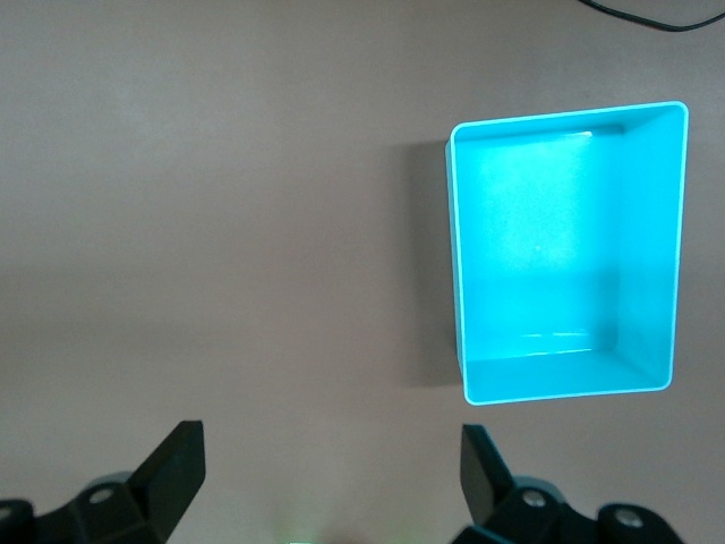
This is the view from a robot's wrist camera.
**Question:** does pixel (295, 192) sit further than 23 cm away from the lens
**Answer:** yep

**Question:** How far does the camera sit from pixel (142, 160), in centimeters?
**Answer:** Pixel (142, 160) lies at roughly 56.4 cm from the camera.

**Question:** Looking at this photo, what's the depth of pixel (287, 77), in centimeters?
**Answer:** In camera coordinates, pixel (287, 77) has a depth of 53.7 cm.

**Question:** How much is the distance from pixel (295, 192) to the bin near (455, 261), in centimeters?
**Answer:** The bin near (455, 261) lies at a distance from pixel (295, 192) of about 22.3 cm.

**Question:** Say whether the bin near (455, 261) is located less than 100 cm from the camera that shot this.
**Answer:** yep

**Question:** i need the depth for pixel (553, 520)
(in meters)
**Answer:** The range from the camera to pixel (553, 520) is 0.097 m.

